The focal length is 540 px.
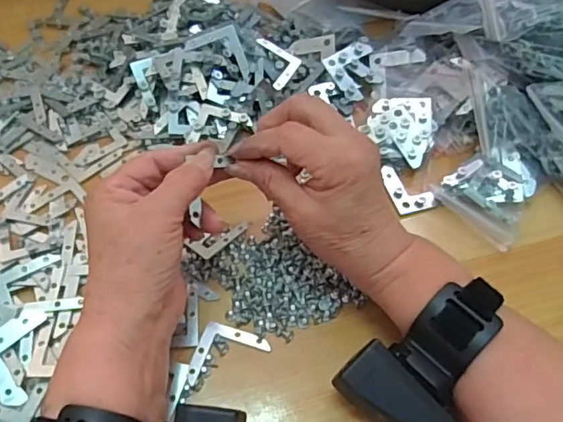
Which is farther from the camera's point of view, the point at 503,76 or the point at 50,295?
the point at 503,76

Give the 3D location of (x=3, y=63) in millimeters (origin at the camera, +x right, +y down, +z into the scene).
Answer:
(-243, -128, 468)

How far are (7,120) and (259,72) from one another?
206 millimetres

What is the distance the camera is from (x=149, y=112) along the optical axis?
42.9 cm

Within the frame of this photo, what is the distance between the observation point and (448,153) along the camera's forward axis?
430 mm

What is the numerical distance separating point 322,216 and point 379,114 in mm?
164

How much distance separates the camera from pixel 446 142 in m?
0.431

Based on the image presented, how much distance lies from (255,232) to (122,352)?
0.143 metres

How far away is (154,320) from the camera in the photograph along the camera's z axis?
0.914 feet

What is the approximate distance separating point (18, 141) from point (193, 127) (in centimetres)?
13.7

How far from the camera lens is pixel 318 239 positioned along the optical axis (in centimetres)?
30.7

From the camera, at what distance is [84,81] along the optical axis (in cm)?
45.2

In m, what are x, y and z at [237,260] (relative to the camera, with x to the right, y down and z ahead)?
(-0.030, 0.034, 0.365)

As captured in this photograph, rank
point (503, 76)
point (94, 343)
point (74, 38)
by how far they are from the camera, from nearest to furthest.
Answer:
point (94, 343) → point (503, 76) → point (74, 38)

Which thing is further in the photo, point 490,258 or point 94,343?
point 490,258

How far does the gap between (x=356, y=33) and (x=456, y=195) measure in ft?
0.615

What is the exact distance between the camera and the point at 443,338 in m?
0.286

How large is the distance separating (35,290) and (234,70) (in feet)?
0.723

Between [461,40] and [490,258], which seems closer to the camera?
[490,258]

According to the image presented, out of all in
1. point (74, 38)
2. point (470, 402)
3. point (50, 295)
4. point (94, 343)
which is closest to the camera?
point (94, 343)

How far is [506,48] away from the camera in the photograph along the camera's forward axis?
420 mm

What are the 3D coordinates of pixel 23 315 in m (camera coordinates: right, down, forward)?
(-0.159, 0.064, 0.331)

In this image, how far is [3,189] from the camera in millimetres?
393
